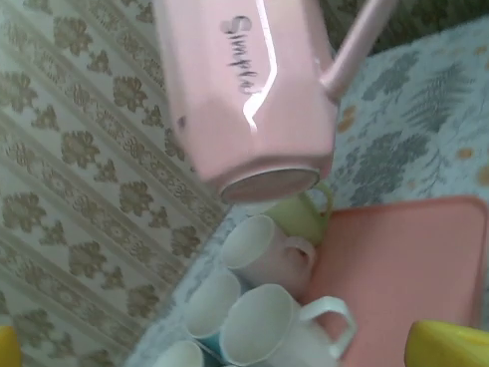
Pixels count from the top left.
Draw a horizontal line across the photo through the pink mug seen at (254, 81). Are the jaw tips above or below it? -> In the photo, the jaw tips are below the pink mug seen at (254, 81).
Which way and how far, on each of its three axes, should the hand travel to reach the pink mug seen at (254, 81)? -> Head 1.8 cm to the right, 4.7 cm up and 8.6 cm forward.
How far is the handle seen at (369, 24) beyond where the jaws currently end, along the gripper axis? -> 9.8 cm forward.
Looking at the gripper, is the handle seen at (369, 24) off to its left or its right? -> Right, I think.
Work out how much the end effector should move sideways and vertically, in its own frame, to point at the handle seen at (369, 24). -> In the gripper's frame, pointing the fingers straight at the handle seen at (369, 24) calls for a shift of 6.4 cm to the right and 6.7 cm up.
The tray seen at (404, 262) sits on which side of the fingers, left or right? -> Right, no doubt.
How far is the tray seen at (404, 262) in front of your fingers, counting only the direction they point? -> It's 27.9 cm.
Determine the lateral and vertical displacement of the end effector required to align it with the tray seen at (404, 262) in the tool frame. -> In gripper coordinates, pointing the fingers straight at the tray seen at (404, 262) calls for a shift of 21.6 cm to the right and 17.4 cm down.
